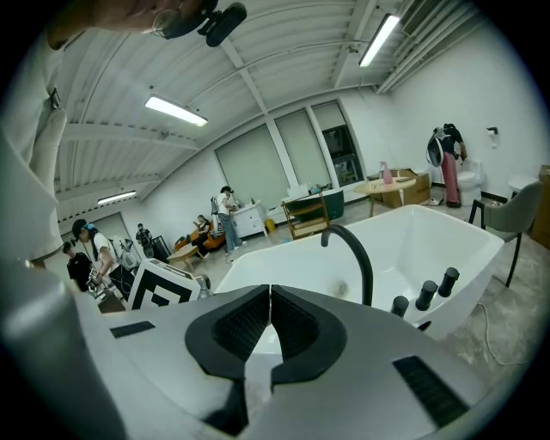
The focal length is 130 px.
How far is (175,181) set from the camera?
10.996ft

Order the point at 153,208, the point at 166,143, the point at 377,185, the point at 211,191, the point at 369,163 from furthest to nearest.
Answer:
the point at 153,208 → the point at 211,191 → the point at 369,163 → the point at 166,143 → the point at 377,185

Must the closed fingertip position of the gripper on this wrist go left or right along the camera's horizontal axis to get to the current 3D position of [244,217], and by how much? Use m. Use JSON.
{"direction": "left", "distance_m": 0.632}

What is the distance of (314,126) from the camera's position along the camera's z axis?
97.95 inches

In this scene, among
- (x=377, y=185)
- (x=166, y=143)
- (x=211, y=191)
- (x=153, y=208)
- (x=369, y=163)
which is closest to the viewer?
(x=377, y=185)

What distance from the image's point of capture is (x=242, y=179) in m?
3.155

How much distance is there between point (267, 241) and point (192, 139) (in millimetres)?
2962

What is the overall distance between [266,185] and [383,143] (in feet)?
9.883

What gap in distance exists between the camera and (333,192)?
7.327ft

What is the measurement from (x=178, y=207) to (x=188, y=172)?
3.911 ft

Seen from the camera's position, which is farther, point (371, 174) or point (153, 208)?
point (153, 208)

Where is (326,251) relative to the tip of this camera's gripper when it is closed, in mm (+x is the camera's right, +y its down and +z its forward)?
(381, 155, 764)

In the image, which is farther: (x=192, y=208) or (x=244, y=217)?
(x=192, y=208)

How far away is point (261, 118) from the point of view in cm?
254.9

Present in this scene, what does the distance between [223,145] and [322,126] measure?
2.478m

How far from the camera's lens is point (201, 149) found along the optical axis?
2.778 metres

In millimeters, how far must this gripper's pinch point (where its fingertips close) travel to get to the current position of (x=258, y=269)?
946

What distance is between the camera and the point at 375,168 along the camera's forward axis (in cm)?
242.5

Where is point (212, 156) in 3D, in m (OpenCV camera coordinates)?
(-1.572, -1.698, 3.017)

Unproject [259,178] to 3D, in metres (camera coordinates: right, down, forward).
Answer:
(-0.343, -1.070, 3.094)

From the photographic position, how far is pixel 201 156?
304.7 centimetres

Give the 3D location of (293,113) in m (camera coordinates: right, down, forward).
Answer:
(0.478, -2.538, 2.527)

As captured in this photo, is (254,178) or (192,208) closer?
(254,178)

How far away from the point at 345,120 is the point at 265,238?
3.360 meters

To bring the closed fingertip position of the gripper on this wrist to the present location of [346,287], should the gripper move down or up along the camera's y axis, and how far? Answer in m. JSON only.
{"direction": "down", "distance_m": 0.414}

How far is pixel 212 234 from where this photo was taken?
3.032 m

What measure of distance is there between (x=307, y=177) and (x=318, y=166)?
37.5cm
